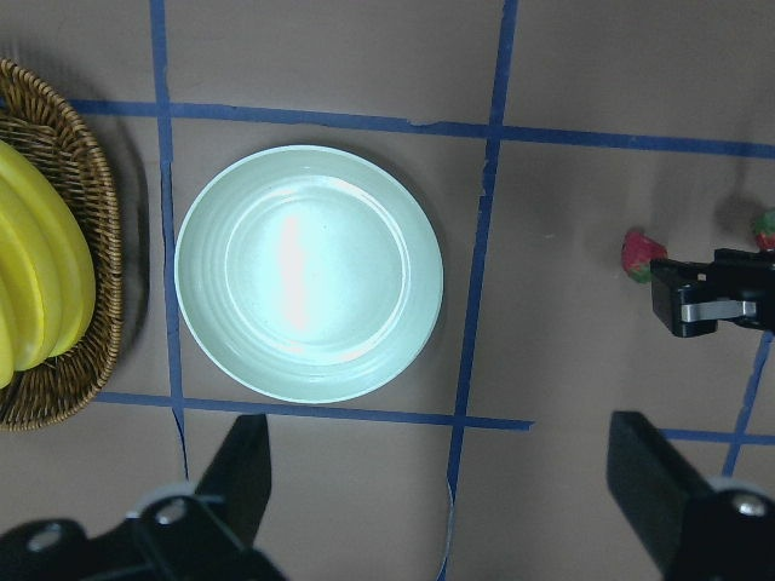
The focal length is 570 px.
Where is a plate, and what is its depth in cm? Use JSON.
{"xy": [308, 257], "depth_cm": 42.8}
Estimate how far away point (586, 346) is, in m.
0.456
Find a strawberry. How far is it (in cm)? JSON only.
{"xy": [638, 248], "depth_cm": 41.1}
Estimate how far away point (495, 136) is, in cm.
40.6
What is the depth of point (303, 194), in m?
0.411
